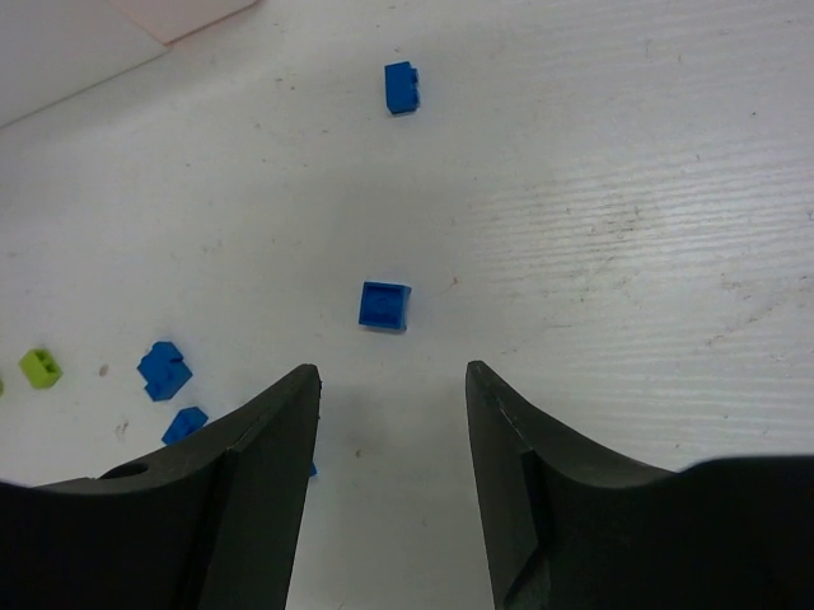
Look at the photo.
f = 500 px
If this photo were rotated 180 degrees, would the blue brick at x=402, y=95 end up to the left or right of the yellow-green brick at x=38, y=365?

left

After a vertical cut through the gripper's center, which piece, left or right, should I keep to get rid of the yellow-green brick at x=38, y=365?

right

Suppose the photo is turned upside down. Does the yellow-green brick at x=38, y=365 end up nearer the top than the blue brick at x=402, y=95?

yes

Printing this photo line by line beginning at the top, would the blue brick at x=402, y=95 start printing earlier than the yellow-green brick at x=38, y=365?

yes

